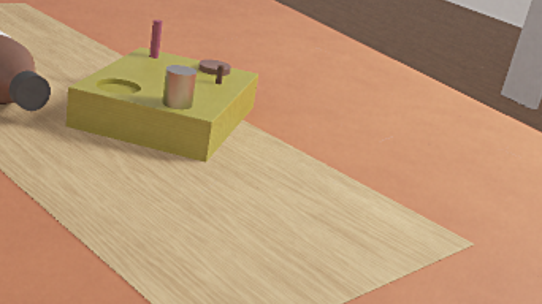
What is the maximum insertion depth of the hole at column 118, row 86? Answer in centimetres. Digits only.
0.5
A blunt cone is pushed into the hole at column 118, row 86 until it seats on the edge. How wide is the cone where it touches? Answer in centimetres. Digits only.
3.8
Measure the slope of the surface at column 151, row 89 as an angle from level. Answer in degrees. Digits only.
0
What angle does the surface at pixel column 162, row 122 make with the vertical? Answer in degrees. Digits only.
0
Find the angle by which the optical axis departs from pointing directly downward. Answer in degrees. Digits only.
68
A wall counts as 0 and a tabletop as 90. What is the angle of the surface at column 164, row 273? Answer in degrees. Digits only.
90
